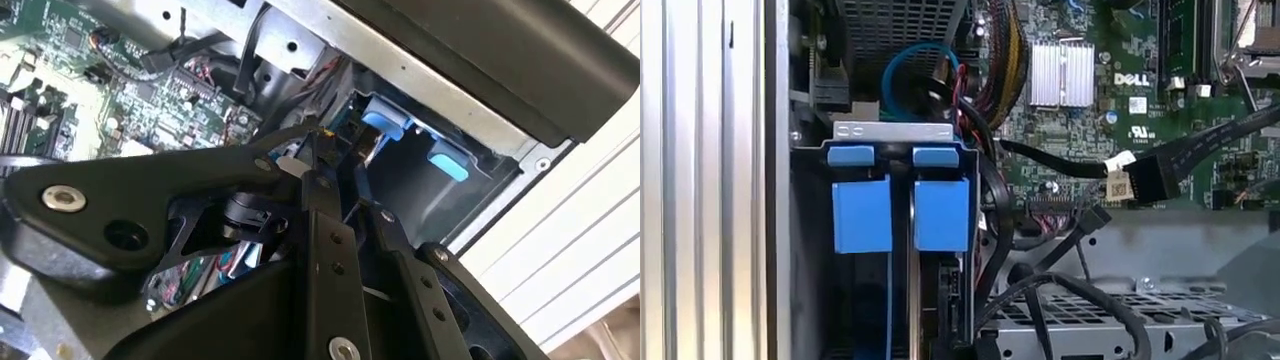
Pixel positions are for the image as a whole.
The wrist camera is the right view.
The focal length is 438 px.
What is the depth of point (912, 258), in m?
0.170
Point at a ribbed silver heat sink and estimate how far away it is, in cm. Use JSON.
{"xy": [1062, 72], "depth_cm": 29.5}
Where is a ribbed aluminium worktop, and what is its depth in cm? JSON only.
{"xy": [675, 218], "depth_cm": 30.3}
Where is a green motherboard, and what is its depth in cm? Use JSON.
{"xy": [1092, 118], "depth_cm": 30.5}
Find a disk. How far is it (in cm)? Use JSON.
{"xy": [941, 216], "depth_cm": 16.3}
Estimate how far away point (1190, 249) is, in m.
0.330
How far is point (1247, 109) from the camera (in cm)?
31.5
